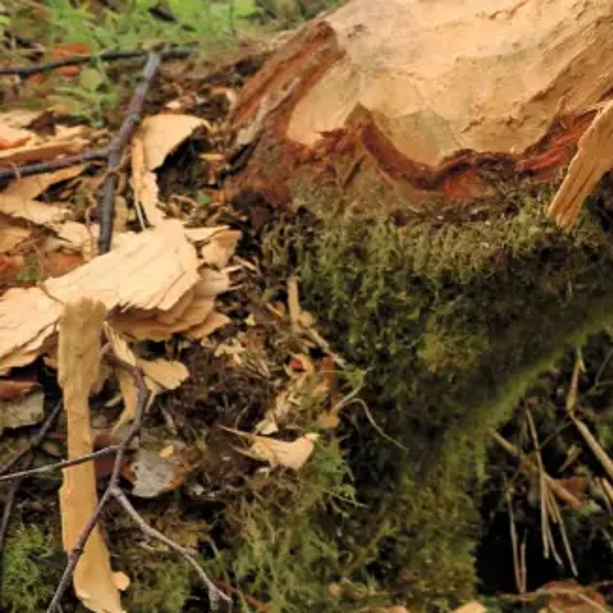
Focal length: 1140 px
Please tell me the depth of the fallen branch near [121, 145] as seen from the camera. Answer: 18.3 inches
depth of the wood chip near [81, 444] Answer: 14.4 inches
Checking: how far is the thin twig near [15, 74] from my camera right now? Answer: 20.5 inches
